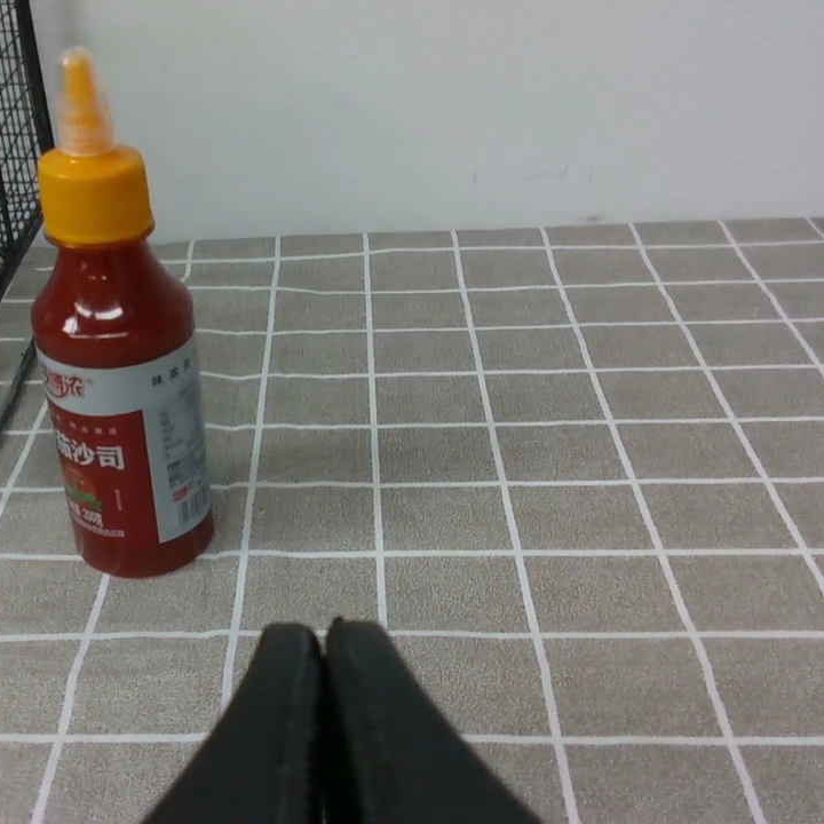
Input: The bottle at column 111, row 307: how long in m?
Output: It's about 0.17 metres long.
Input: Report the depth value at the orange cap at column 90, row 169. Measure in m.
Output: The orange cap at column 90, row 169 sits about 0.30 metres away.
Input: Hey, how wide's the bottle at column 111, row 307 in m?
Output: Roughly 0.05 metres.
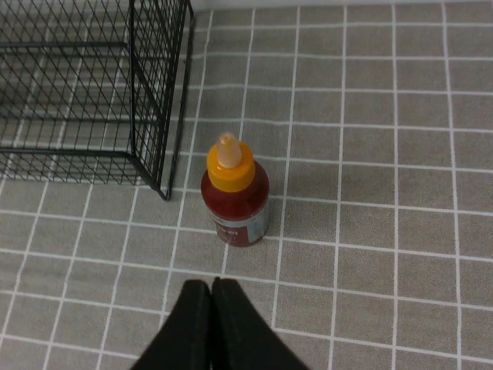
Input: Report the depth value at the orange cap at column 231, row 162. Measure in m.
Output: The orange cap at column 231, row 162 sits about 0.30 metres away.
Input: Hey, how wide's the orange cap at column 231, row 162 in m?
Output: Roughly 0.03 metres.
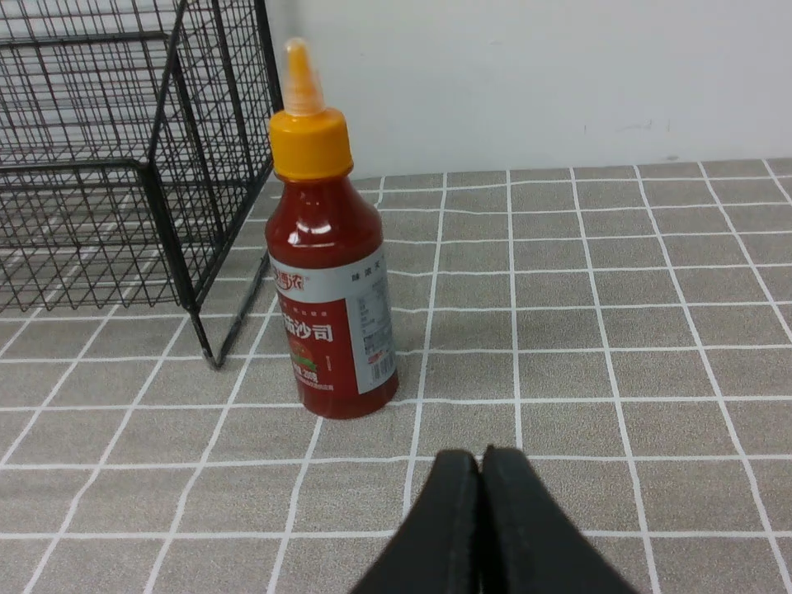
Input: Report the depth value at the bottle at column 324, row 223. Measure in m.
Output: The bottle at column 324, row 223 sits about 0.31 metres away.
